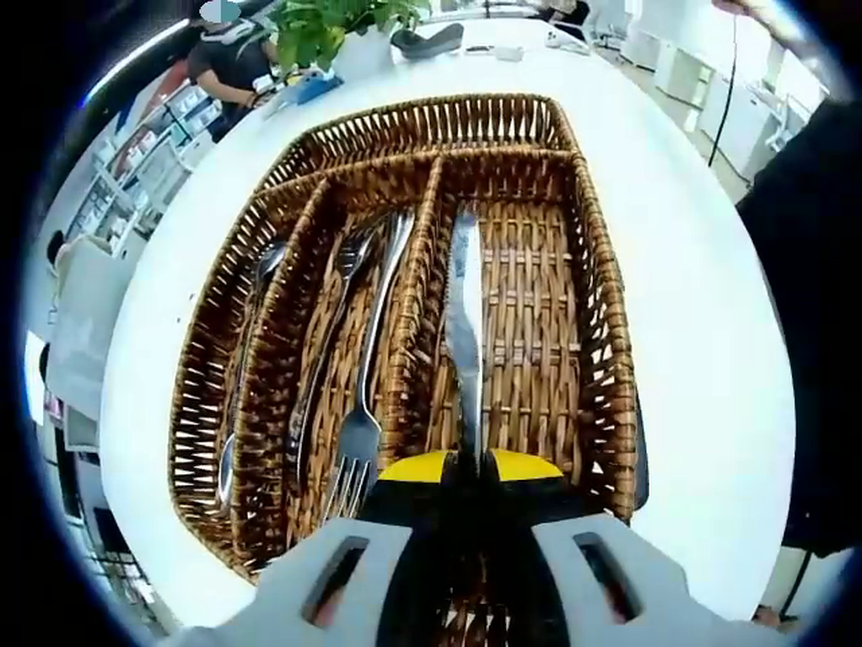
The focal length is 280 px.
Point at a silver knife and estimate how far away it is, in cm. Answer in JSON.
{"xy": [468, 387], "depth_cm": 12.4}
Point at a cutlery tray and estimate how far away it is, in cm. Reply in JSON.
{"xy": [558, 394], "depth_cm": 13.1}
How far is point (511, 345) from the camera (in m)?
0.143
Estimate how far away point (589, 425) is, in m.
0.117
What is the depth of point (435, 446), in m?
0.129
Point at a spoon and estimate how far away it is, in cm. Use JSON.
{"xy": [274, 255], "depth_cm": 18.2}
